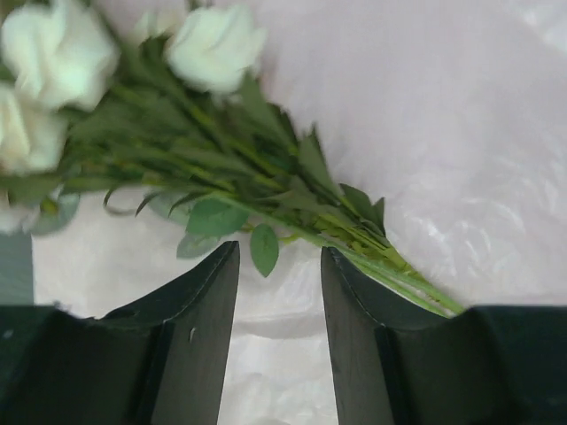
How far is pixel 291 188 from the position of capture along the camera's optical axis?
0.198 meters

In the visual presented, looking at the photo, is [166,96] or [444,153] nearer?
[166,96]

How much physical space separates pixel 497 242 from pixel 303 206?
0.505 feet

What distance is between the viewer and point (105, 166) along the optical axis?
7.42 inches

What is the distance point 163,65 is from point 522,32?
0.260 metres

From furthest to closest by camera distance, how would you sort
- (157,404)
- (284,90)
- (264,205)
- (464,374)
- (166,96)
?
(284,90) > (264,205) > (166,96) > (157,404) > (464,374)

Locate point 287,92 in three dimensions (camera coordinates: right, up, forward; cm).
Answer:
(0.2, 8.4, 24.4)

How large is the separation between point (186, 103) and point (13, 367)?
16.1 centimetres

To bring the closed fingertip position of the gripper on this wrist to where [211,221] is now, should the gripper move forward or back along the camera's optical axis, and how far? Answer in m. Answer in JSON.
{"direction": "forward", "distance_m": 0.068}

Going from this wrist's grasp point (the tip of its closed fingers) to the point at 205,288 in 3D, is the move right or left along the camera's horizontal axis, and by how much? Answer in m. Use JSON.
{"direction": "left", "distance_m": 0.019}

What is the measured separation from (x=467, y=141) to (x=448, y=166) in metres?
0.024

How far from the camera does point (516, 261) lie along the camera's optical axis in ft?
0.825

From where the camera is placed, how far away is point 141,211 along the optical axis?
23.2cm

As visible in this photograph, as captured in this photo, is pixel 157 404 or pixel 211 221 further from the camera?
pixel 211 221

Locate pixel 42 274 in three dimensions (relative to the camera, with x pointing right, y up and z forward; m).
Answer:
(-0.160, -0.042, 0.228)

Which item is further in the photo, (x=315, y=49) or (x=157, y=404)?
(x=315, y=49)

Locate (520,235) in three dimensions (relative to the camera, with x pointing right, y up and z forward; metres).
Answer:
(0.173, -0.018, 0.252)

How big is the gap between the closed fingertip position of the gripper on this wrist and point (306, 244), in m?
0.093

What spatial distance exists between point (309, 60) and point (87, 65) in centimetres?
15.1

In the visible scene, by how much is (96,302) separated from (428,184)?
0.244 meters

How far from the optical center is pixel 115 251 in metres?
0.230

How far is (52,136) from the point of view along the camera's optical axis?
0.163m

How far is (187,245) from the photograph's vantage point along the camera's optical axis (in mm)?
228

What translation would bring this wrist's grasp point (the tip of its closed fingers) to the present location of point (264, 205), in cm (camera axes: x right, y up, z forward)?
(-0.9, 2.2, 6.0)

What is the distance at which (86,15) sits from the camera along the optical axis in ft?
0.447

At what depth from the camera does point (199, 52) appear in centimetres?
16.9

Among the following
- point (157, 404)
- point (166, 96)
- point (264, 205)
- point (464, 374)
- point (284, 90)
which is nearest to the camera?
point (464, 374)
